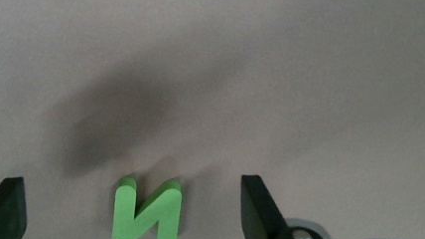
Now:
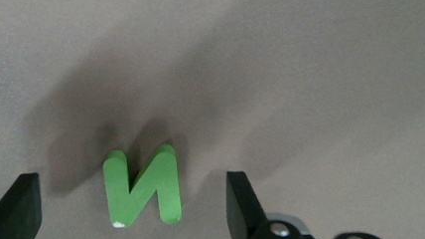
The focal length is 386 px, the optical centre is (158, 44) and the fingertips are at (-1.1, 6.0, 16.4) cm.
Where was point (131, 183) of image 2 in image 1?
[137, 210]
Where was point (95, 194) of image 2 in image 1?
[101, 212]
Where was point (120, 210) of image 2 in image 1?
[122, 232]
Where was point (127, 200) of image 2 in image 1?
[131, 224]
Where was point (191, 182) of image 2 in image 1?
[189, 217]
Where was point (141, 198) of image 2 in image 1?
[143, 225]
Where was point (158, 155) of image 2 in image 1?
[165, 191]
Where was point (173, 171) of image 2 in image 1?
[176, 207]
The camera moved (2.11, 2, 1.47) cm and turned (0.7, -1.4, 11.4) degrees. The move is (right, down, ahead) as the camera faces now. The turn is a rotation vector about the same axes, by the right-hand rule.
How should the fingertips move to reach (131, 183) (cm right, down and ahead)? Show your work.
Same point in image 1: (137, 210)
Lens distortion: small
Without the rotation = (137, 210) rotated by (-0.7, 1.4, -11.4) degrees = (180, 216)
Parallax in x = 180 - 131 = 49 px
Pixels from centre = 180 - 158 = 22 px
Depth = (focal length * move right - pixels from centre * move ahead) / parallax = (386 * 2.11 - 22 * 1.47) / 49 = (814.46 - 32.34) / 49 = 782.12 / 49 = 16.0 cm
Right of the camera = (x - centre x) * depth / focal length = (131 - 158) * 16.0 / 386 = -1.1 cm
Down from the camera = (y - centre y) * depth / focal length = (183 - 44) * 16.0 / 386 = 5.8 cm
Offset = (right, down, depth) - fingertips = (-1.1, 5.8, 16.0) - (-1.1, 6.0, 16.4) = (0.0, -0.2, -0.4) cm
Between the fingers? yes
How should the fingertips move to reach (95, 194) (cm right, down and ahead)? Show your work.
Same point in image 1: (101, 212)
Lens distortion: small
Without the rotation = (101, 212) rotated by (-0.7, 1.4, -11.4) degrees = (145, 224)
Parallax in x = 145 - 95 = 50 px
Pixels from centre = 145 - 158 = -13 px
Depth = (focal length * move right - pixels from centre * move ahead) / parallax = (386 * 2.11 - (-13) * 1.47) / 50 = (814.46 - (-19.11)) / 50 = 833.57 / 50 = 16.7 cm
Right of the camera = (x - centre x) * depth / focal length = (95 - 158) * 16.7 / 386 = -2.7 cm
Down from the camera = (y - centre y) * depth / focal length = (194 - 44) * 16.7 / 386 = 6.5 cm
Offset = (right, down, depth) - fingertips = (-2.7, 6.5, 16.7) - (-1.1, 6.0, 16.4) = (-1.6, 0.5, 0.3) cm
Between the fingers? yes
